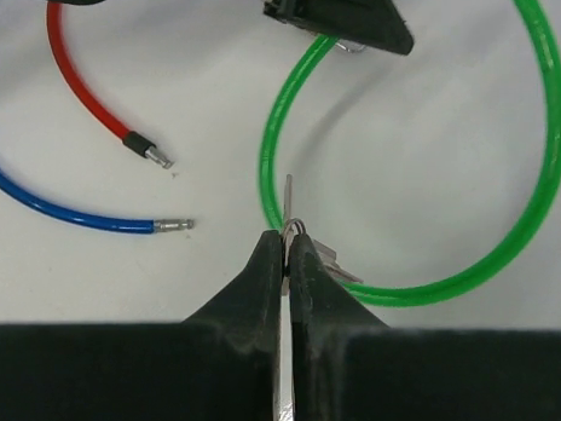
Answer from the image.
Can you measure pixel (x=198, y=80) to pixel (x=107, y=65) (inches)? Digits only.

4.1

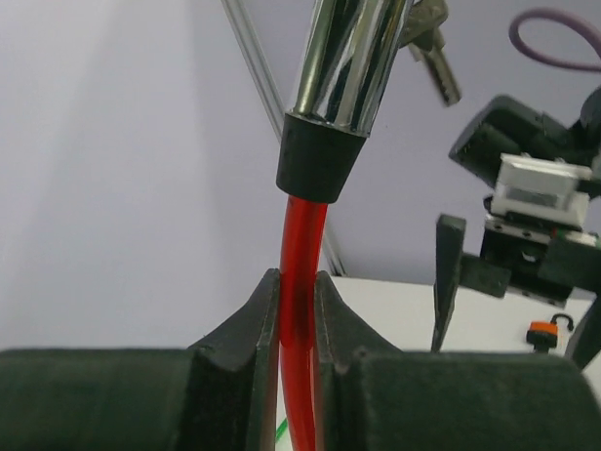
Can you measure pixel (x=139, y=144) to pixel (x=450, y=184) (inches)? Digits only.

23.3

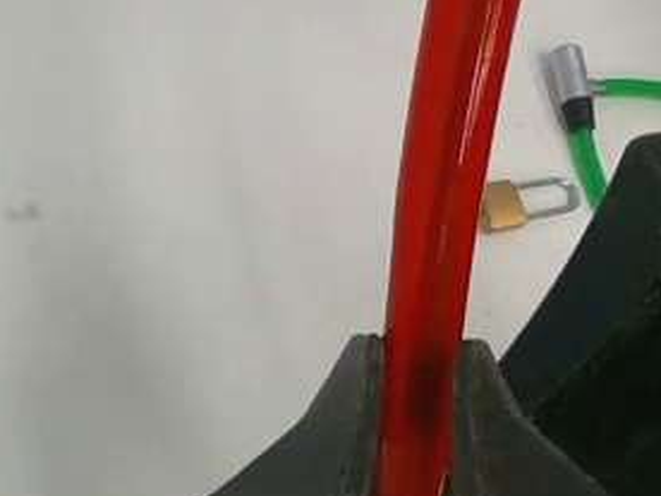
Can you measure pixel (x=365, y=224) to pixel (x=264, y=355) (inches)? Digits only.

3.9

